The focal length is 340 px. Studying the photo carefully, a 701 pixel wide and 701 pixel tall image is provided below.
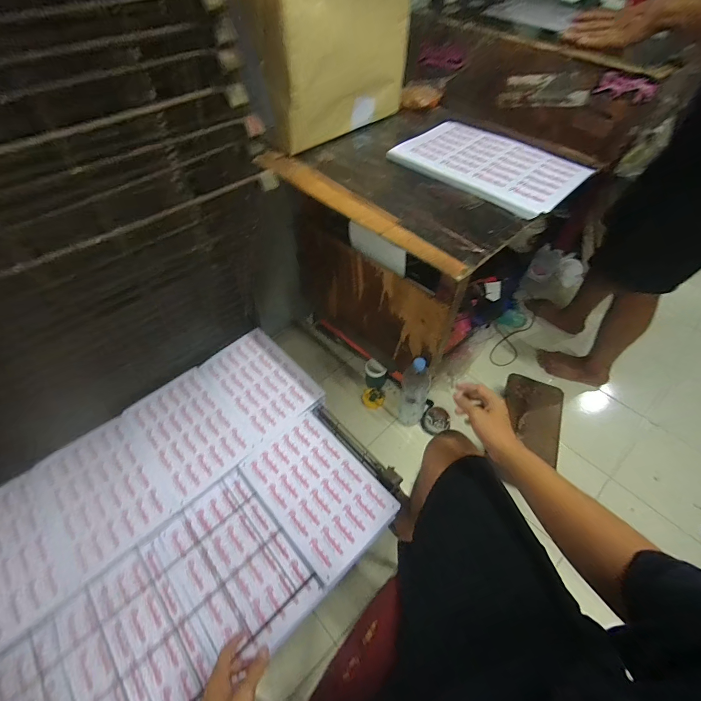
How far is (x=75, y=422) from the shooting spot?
0.894 m

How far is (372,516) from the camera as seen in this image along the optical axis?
29.25 inches

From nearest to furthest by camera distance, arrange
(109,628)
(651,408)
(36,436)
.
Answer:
(109,628), (36,436), (651,408)

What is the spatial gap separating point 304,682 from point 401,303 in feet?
3.110

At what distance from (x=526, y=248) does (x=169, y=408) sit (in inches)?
58.34

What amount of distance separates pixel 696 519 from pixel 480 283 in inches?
37.28

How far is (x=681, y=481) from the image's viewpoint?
107.6 cm

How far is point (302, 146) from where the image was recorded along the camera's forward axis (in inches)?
28.42

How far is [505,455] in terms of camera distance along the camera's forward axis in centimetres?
50.1

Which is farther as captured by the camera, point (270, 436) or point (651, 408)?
point (651, 408)

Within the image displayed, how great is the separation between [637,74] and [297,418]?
97.4cm

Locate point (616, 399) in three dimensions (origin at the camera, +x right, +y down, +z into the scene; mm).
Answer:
(995, 182, 1283)

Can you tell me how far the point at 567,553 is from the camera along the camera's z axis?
0.426m

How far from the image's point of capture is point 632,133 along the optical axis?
2.289 feet

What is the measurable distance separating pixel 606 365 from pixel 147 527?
1498 millimetres

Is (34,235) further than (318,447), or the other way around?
(318,447)

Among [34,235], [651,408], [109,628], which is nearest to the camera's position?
[34,235]

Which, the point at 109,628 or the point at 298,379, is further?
the point at 298,379

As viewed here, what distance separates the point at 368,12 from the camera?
2.186ft

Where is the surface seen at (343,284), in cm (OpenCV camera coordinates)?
(-2.2, -21.5, 111.3)

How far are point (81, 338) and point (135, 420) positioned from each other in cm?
23.8

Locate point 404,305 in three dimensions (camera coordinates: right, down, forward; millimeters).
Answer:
(148, -124, 944)

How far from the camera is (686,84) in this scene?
37.80 inches
